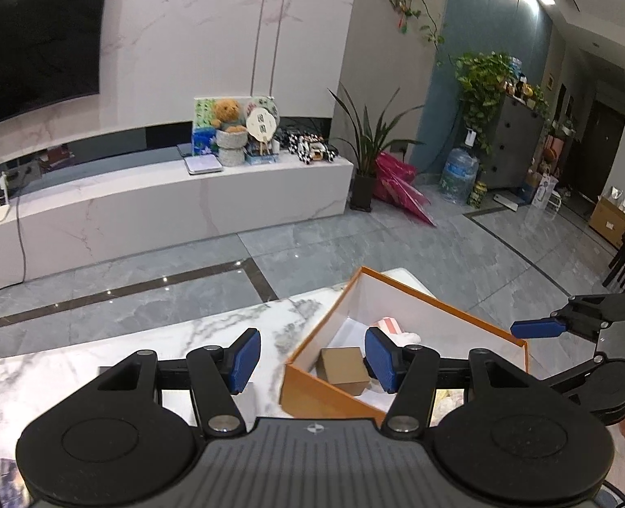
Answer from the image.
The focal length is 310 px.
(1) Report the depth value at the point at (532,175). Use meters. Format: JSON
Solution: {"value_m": 2.64}
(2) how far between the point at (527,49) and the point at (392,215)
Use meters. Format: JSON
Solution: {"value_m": 2.55}
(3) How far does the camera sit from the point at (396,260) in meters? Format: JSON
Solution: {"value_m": 1.41}
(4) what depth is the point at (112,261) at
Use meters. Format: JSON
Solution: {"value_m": 1.11}
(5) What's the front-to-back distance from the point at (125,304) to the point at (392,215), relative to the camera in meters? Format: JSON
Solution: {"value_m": 0.83}
